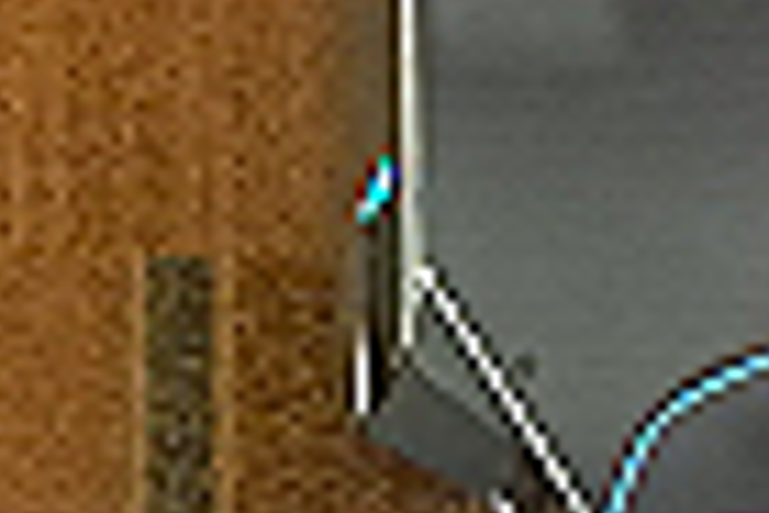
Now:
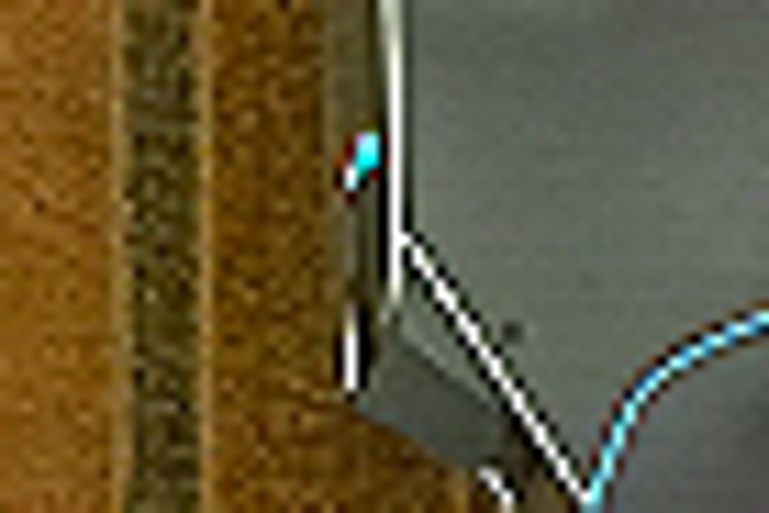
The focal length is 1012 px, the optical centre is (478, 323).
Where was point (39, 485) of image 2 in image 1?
out of view
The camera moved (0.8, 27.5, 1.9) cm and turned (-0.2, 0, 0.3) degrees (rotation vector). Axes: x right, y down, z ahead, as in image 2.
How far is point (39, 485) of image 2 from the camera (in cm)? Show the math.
In image 1: out of view, so can't triangulate
Estimated depth: about 65.8 cm
